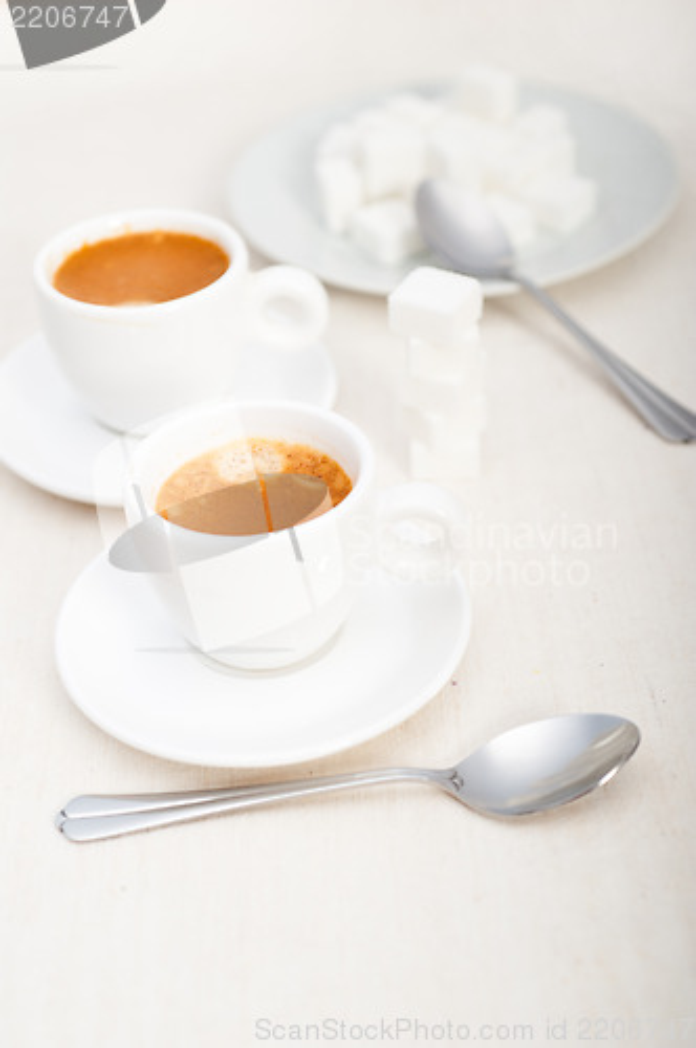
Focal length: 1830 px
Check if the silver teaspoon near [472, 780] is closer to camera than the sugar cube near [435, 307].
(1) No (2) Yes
2

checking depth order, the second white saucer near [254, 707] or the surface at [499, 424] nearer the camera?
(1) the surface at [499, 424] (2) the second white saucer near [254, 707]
2

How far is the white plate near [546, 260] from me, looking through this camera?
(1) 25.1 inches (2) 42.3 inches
1

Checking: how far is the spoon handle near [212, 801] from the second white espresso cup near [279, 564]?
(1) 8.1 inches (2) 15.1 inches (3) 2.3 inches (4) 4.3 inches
3

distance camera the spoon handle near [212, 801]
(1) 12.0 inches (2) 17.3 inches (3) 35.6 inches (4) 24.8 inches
2

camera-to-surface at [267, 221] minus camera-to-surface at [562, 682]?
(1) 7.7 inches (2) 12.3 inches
1

